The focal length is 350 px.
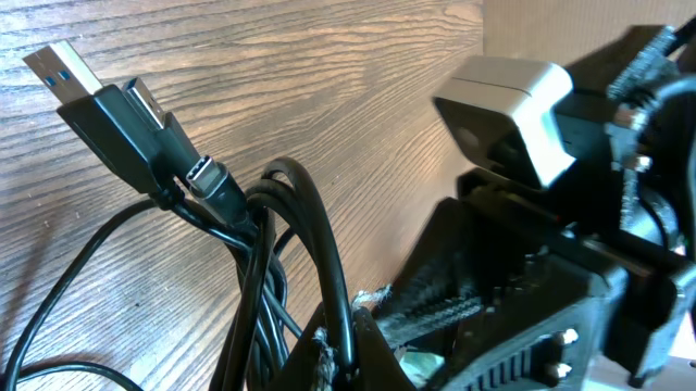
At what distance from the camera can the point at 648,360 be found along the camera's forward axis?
131 mm

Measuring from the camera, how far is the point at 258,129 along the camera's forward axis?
0.272 m

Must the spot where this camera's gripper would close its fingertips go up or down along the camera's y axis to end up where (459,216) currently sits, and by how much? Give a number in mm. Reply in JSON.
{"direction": "up", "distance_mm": 25}

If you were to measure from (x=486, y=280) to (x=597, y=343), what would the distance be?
1.79 inches

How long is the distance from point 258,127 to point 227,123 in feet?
0.095

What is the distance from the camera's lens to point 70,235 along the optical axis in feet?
0.575

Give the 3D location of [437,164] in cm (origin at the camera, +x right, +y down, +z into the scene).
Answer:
(15.6, -5.6, 62.4)

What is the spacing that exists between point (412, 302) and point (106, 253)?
0.540 feet

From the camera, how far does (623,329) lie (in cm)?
13.5

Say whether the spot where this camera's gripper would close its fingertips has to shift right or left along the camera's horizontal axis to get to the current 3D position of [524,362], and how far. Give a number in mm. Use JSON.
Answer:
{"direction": "right", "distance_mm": 63}

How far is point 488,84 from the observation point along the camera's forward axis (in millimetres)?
116

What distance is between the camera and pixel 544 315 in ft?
0.379

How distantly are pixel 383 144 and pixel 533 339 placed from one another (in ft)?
1.140

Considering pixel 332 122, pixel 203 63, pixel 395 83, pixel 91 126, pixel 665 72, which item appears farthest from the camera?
pixel 395 83

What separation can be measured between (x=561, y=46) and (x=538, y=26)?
62mm

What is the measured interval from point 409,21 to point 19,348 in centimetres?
49.1

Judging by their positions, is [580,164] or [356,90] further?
[356,90]

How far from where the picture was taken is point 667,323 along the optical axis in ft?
0.396

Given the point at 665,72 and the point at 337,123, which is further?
the point at 337,123

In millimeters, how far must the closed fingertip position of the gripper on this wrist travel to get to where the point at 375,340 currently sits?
25

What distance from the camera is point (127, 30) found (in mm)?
187

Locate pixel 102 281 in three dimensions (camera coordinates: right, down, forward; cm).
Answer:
(-13.4, 4.7, 19.0)

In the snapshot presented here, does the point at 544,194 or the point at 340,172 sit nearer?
the point at 544,194

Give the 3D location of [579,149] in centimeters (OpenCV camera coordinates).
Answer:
(7.6, -1.6, 11.6)

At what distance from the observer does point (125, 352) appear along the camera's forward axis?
0.672ft

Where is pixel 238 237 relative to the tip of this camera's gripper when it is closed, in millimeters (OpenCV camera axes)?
(-37, -20, 25)

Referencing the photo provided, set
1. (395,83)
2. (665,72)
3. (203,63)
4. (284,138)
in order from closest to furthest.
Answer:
(665,72)
(203,63)
(284,138)
(395,83)
